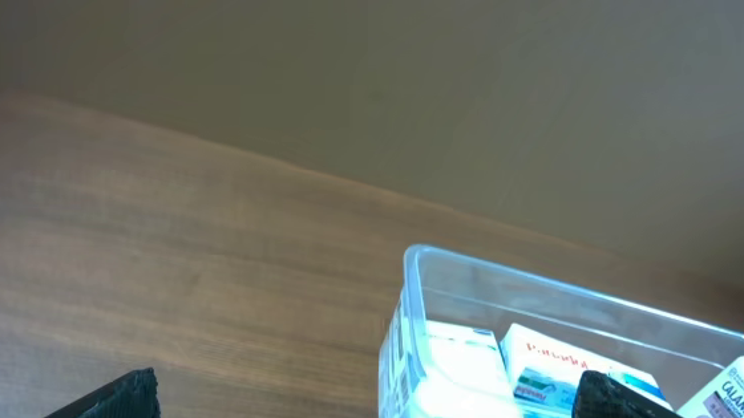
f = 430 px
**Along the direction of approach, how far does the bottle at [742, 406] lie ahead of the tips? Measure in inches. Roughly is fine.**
approximately 6 in

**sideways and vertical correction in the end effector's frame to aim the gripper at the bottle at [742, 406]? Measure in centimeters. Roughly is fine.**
right 27 cm / down 17 cm

